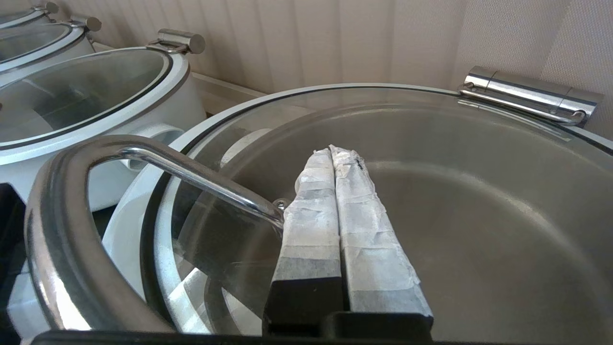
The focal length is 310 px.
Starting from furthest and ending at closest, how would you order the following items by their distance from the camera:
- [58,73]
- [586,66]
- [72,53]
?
[72,53], [58,73], [586,66]

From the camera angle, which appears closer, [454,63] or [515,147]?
[515,147]

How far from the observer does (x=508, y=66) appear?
29.5 centimetres

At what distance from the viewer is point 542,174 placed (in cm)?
24.4

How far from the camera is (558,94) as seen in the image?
26.1 cm

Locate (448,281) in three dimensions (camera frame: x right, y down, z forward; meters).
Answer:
(0.109, 0.084, 0.239)

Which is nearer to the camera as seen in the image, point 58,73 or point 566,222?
point 566,222

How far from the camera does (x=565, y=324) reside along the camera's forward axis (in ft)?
0.631

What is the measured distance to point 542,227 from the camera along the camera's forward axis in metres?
0.238

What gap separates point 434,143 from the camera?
0.950 ft

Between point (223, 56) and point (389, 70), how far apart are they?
33.9cm

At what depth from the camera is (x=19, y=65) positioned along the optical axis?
0.592 meters

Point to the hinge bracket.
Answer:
(527, 95)

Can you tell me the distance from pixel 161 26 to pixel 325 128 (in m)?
0.575

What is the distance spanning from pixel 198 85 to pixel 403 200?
51.9 cm

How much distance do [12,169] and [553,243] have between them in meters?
0.529

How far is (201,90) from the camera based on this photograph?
2.084 ft

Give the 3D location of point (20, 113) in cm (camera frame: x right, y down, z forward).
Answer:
(-43.1, -9.1, 45.7)

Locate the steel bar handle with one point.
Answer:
(191,175)
